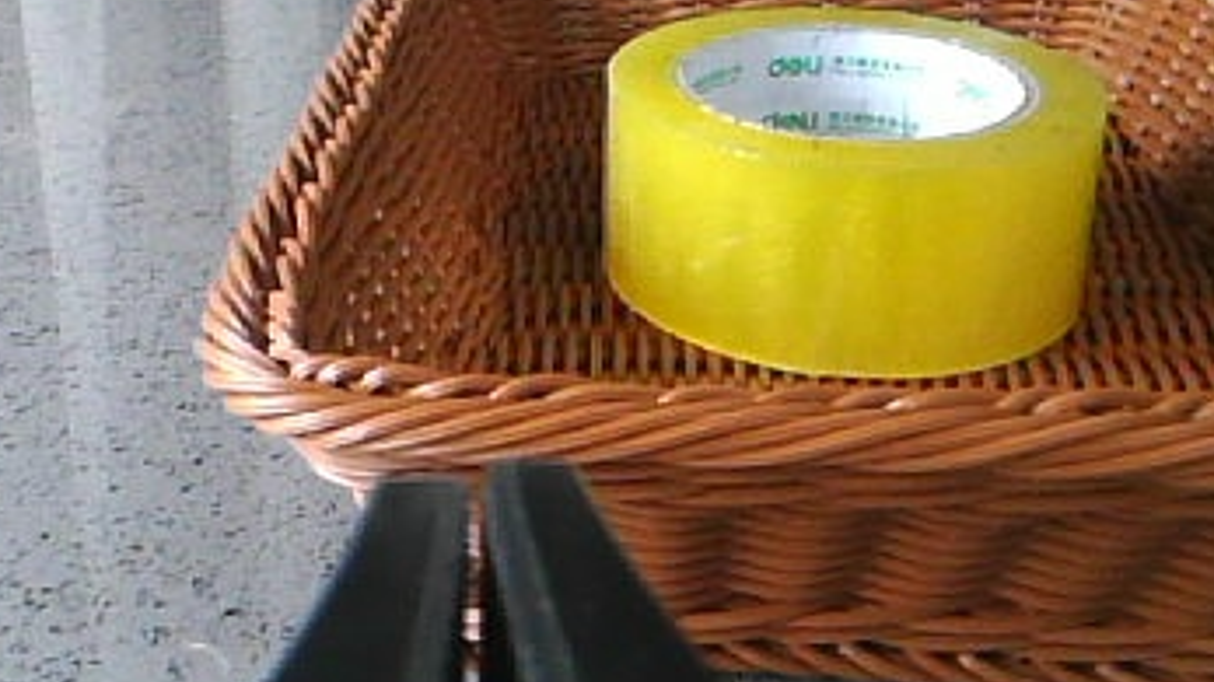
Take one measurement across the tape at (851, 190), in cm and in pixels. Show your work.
Physical size ≈ 10.5 cm
Edges: (606, 176), (1091, 208)
Apparent size = √((1091 − 606)² + (208 − 176)²) = 486 px
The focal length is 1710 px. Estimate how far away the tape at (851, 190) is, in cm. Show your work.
Depth = focal length × physical size / apparent size = 1710 × 10.5 / 486 = 36.9 cm
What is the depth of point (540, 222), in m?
0.449
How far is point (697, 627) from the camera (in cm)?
28.2
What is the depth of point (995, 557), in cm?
26.5
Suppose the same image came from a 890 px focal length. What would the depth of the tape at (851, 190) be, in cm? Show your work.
Depth = focal length × physical size / apparent size = 890 × 10.5 / 486 = 19.2 cm
